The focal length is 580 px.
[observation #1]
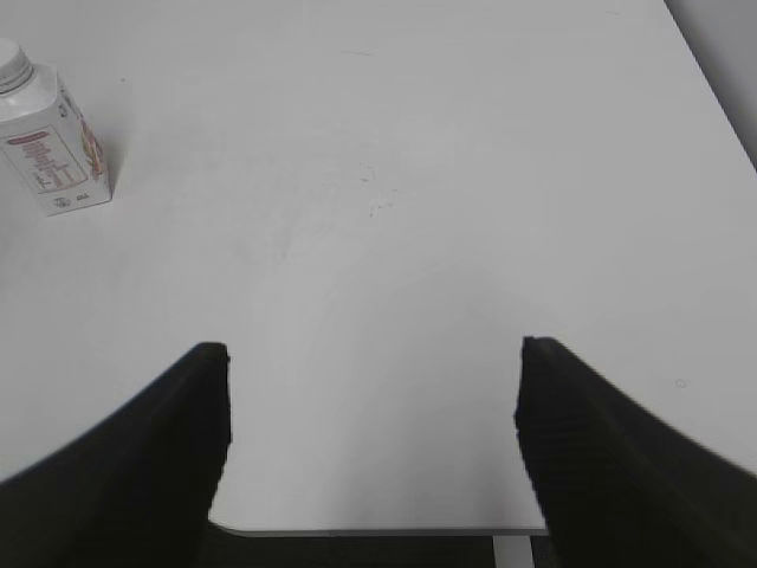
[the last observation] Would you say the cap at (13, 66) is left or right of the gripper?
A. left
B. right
A.
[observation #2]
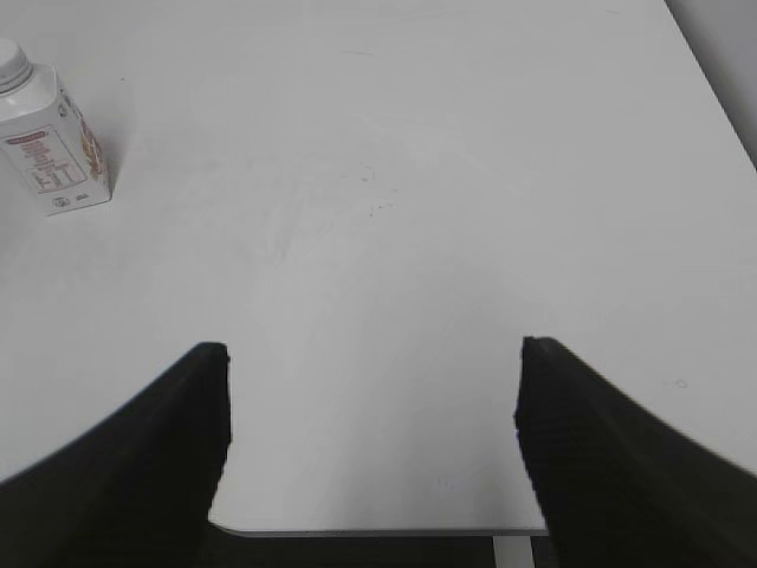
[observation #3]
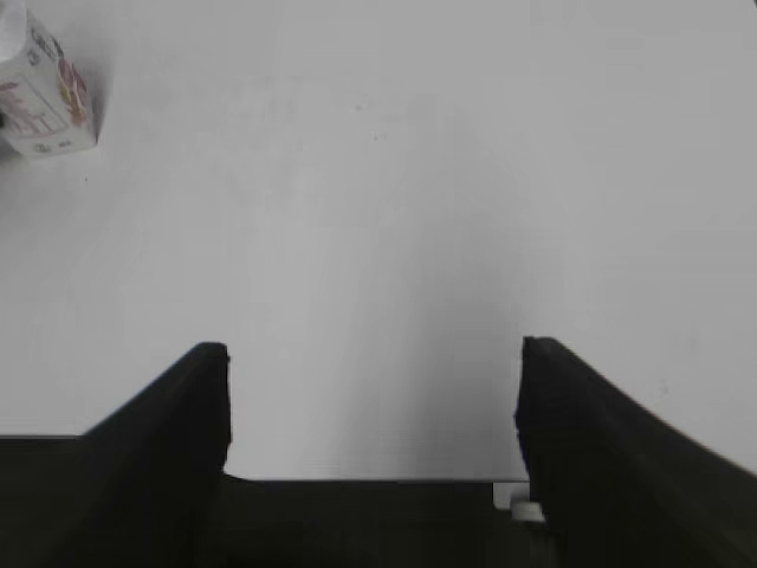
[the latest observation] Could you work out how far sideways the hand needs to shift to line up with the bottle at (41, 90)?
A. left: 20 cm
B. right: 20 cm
A.
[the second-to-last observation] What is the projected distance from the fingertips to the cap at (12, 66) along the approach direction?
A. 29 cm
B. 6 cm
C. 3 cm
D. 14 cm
A.
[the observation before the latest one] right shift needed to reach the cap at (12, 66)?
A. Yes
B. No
B.
